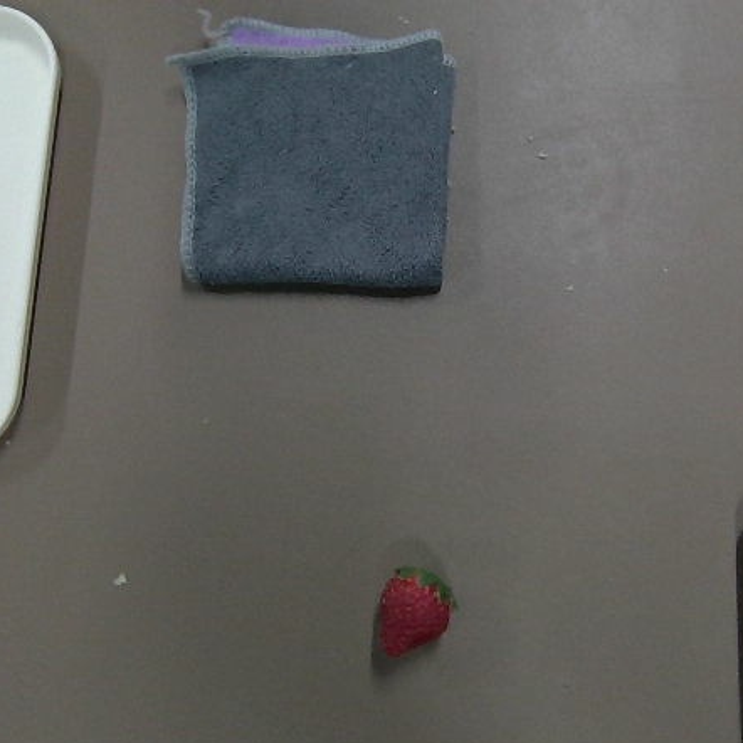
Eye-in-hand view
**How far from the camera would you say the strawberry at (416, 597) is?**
About 322 mm.

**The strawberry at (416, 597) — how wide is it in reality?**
About 29 mm.

